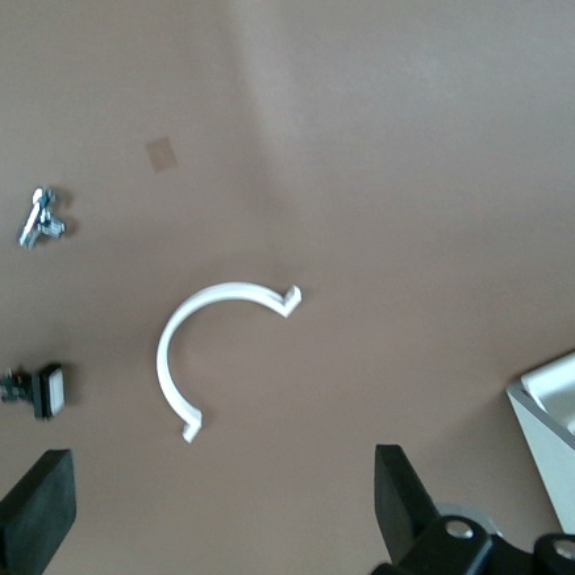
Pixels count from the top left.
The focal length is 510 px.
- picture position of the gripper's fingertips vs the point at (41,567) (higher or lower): higher
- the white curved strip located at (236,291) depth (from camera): 20.5 in
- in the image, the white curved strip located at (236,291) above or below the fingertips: above
